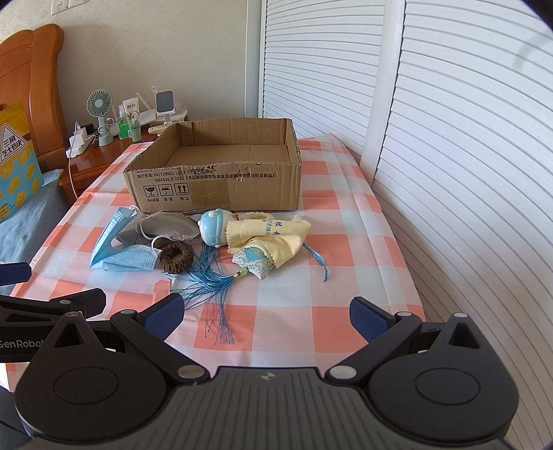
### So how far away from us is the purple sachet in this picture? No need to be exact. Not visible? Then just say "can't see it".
can't see it

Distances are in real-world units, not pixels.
### Estimate the distance that separates the spot at (x=217, y=102) and the spot at (x=354, y=265). No need to be exact.
1035 mm

### Point to a blue tassel, then give the depth in millimeters. Not visible? Then just say "can't see it".
(x=214, y=280), 278 mm

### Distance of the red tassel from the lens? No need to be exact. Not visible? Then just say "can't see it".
can't see it

